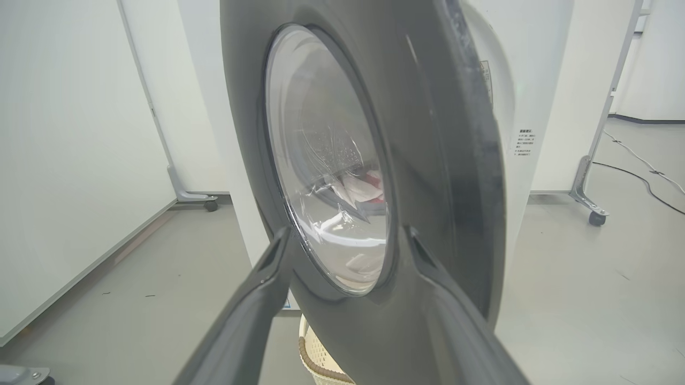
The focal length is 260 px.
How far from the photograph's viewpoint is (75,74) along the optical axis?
731mm

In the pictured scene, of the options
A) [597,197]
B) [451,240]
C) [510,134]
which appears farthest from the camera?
[597,197]

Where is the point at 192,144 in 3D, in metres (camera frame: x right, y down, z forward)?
(-0.644, -0.262, 1.107)

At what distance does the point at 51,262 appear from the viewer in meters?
0.675

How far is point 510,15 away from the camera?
1.160 ft

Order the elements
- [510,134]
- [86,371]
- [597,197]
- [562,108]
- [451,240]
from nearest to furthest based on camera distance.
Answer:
[451,240] < [510,134] < [86,371] < [562,108] < [597,197]

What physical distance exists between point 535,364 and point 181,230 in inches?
48.54

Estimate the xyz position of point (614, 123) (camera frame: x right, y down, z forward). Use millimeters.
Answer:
(2465, -748, 2285)

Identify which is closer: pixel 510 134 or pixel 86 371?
pixel 510 134

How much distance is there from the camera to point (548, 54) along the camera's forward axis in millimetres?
371

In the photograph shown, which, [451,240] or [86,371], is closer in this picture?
[451,240]

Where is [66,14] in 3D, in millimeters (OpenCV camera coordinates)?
(-802, -553, 688)

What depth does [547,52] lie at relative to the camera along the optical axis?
1.213ft

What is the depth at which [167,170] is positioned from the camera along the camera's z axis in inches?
44.76

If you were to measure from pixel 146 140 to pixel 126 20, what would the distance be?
424 millimetres

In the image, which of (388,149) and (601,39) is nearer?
(388,149)

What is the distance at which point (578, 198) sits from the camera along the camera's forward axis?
3.379 ft

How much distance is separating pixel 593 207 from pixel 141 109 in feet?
5.830

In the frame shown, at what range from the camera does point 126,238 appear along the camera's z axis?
3.046 ft

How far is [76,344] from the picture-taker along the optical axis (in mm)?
614

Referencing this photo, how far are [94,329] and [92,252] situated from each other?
0.264 meters

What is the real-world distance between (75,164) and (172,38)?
0.535 m

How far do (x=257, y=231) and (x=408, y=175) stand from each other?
486 millimetres
